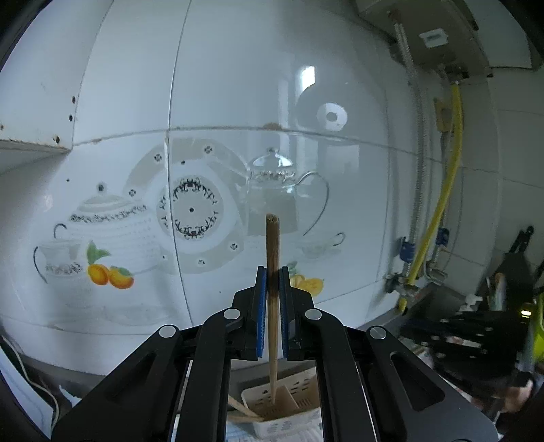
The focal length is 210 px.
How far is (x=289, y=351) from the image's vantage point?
0.065 metres

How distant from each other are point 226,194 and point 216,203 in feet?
0.047

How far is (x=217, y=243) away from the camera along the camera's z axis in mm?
230

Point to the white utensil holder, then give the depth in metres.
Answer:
(303, 391), 0.268 metres

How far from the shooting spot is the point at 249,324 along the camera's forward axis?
7.5 centimetres

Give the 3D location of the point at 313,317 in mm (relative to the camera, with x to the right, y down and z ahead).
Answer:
(16, 38, 75)

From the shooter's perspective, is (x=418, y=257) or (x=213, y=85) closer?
(x=213, y=85)

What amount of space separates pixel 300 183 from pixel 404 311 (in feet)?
1.405

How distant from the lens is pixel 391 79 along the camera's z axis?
28.0 centimetres

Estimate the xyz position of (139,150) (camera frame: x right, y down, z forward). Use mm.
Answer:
(-139, -72, 176)

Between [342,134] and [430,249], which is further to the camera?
[430,249]

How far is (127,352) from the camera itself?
0.207 metres

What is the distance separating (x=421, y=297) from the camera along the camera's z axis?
0.442 metres

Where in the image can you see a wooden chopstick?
[273,245]

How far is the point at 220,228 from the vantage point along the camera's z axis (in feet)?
0.748

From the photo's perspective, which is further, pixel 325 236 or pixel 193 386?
pixel 325 236

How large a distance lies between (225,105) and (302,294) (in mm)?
203

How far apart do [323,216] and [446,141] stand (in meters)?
0.426

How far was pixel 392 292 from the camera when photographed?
39.8cm
